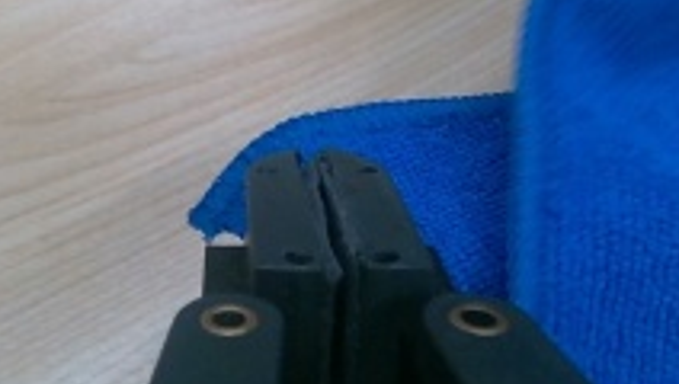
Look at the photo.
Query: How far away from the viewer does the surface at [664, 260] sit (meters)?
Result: 0.137 m
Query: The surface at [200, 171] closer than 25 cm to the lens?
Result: Yep
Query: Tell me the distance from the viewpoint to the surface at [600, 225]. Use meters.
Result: 0.139 m
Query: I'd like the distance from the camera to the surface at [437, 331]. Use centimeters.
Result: 7.1 cm
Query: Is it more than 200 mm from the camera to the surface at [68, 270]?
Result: Nope
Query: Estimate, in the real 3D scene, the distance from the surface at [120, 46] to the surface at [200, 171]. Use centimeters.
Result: 4.2 cm
